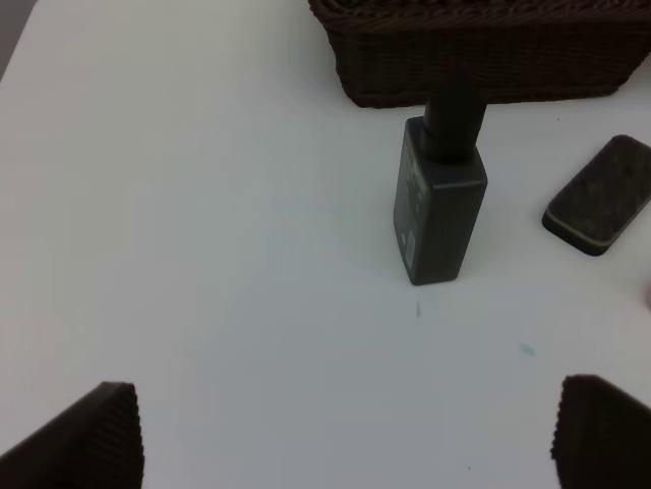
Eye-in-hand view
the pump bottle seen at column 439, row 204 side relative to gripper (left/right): right
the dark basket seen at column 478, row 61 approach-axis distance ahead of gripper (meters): 0.388
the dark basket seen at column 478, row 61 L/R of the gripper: right
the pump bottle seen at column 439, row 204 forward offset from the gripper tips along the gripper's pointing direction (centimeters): 22.4
